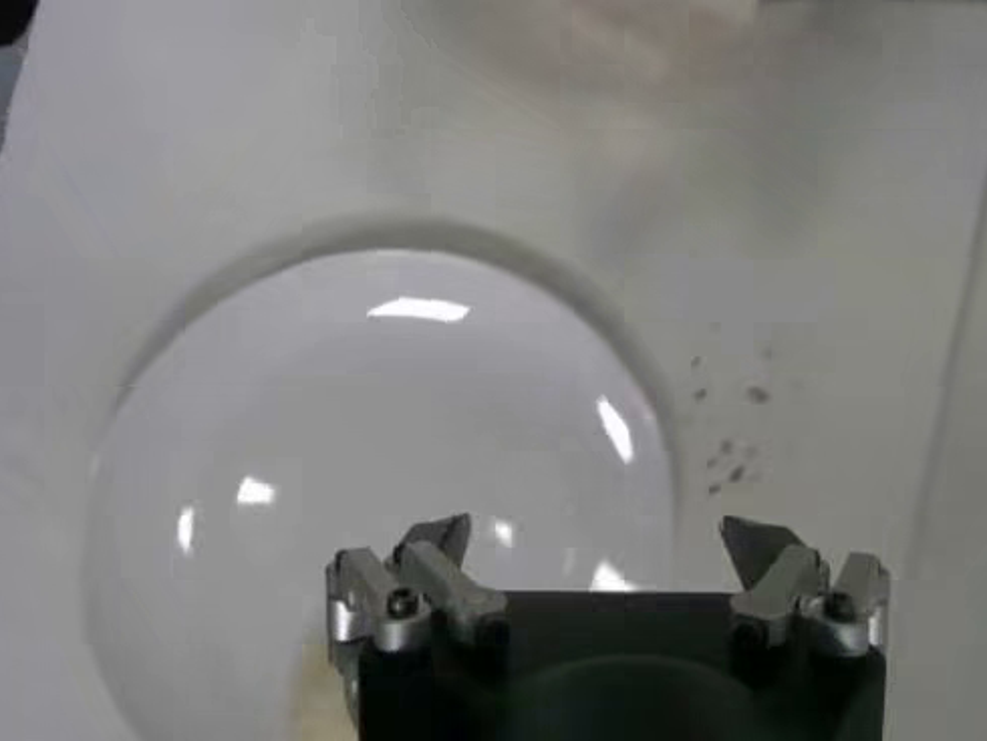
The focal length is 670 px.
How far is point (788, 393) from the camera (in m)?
0.455
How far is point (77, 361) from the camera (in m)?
0.347
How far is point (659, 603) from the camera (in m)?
0.164
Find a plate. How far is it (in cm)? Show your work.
Position in the image: (276, 443)
Opposite edges: (87, 579), (626, 370)
Span in the image = sqrt((626 - 87)^2 + (579 - 370)^2) = 578 px
Physical span ≈ 30.5 cm
Depth = focal length * physical span / span in the image = 670 * 30.5 / 578 = 35.4 cm
